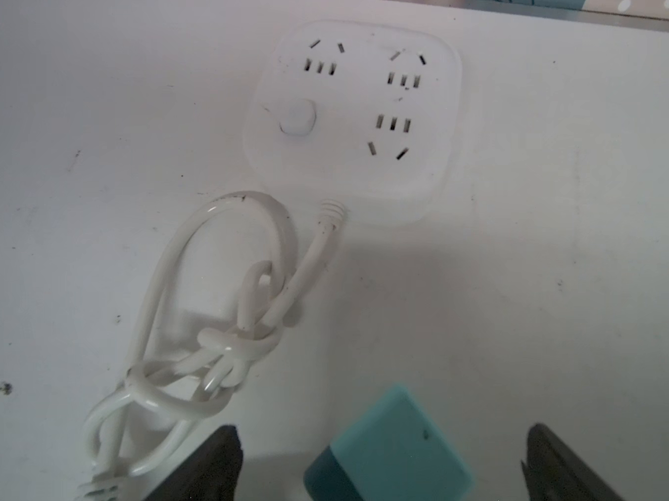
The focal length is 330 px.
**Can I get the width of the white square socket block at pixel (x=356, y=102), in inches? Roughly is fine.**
4 in

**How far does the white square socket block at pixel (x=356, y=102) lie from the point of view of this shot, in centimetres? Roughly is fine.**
16 cm

